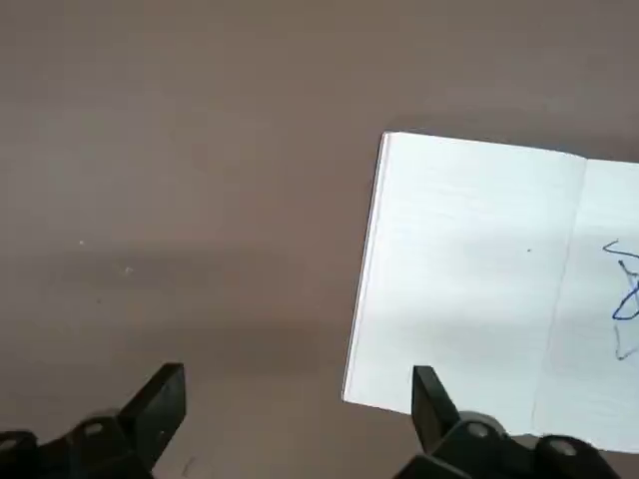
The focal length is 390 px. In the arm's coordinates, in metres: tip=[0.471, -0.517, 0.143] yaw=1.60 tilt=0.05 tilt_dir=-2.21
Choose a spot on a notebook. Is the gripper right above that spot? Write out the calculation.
Notebook: at (500, 278)
Spot straight below the gripper: (321, 291)
Gap right in the picture ≈ 0.133 m
Gap up in the picture ≈ 0.013 m
Picture right, in the arm's axes = (cos(yaw), sin(yaw)) = (cos(1.60), sin(1.60)) = (-0.029, 1.000)
Picture up, in the arm's axes = (-sin(yaw), cos(yaw)) = (-1.000, -0.029)
Move = gap right · picture right + gap up · picture up = 0.133 · (-0.029, 1.000) + 0.013 · (-1.000, -0.029) = (-0.017, 0.133) m
Goal = tip + move = (0.471, -0.517) + (-0.017, 0.133) = (0.454, -0.384) m
Length of the move = √((-0.017)² + 0.133²) = 0.134 m
Lined up (within 0.02 m)? 0.134 ≥ 0.02, so no
